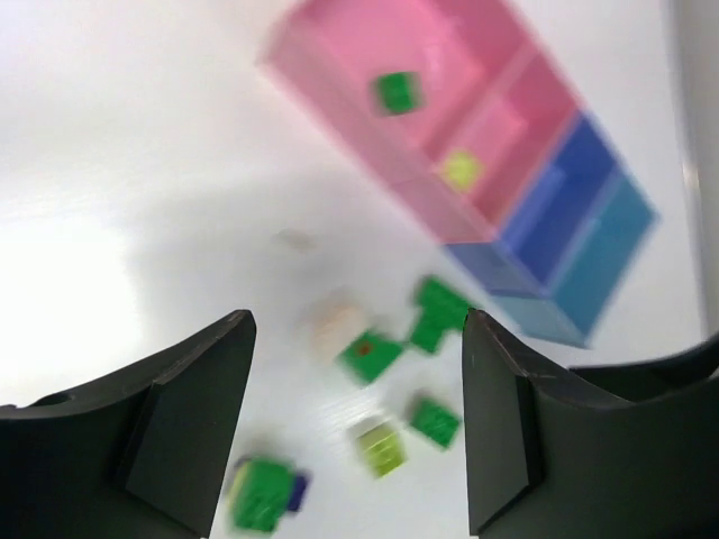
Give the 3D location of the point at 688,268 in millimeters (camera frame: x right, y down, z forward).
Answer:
(439, -6, 583)

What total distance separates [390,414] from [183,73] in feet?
1.073

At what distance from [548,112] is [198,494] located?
1.469 feet

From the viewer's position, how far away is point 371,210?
38.8 centimetres

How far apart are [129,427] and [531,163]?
403 millimetres

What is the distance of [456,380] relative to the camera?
0.430 metres

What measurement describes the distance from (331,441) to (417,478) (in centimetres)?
9.9

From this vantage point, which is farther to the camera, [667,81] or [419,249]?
[667,81]

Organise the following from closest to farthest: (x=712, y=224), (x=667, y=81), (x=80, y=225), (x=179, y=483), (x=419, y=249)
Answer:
(x=179, y=483) → (x=80, y=225) → (x=419, y=249) → (x=667, y=81) → (x=712, y=224)

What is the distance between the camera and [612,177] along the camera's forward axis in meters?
0.429

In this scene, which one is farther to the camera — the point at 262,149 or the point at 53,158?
the point at 262,149

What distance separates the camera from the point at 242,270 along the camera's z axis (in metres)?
0.343

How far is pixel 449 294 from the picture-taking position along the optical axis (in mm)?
401

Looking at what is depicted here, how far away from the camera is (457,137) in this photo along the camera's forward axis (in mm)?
362

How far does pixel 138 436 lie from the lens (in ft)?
0.261

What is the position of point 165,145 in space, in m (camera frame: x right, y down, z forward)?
(-0.141, -0.093, 0.318)

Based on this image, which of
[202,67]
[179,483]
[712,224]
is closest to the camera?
[179,483]

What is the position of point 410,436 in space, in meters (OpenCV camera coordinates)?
(0.047, 0.152, 0.410)

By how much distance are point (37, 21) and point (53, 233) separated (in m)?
0.137

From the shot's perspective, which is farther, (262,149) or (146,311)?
(262,149)

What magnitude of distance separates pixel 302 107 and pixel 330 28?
72mm

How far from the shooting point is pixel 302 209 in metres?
0.362

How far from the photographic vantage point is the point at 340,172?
0.376 metres
